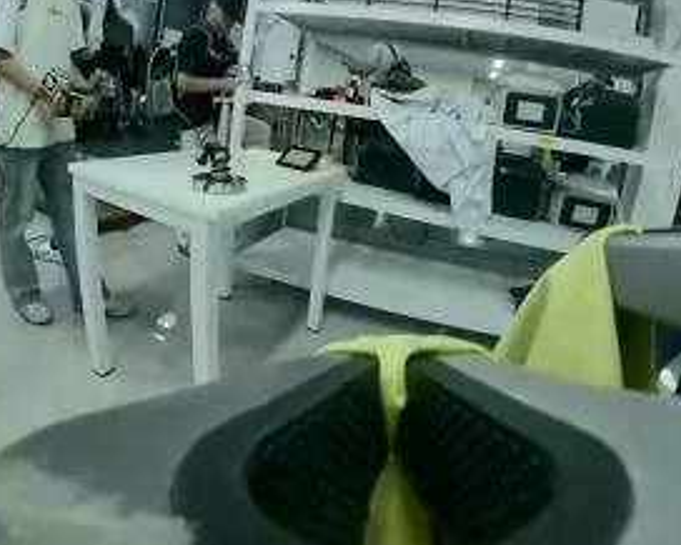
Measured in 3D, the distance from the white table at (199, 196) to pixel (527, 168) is 1.4 meters.
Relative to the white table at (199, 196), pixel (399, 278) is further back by 1.1 meters.
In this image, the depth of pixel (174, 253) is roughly 2.3 meters.
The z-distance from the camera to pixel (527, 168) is 1.5 meters.
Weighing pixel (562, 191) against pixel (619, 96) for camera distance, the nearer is pixel (619, 96).
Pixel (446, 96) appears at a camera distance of 1.4 meters.
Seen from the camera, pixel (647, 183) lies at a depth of 1.5 meters.
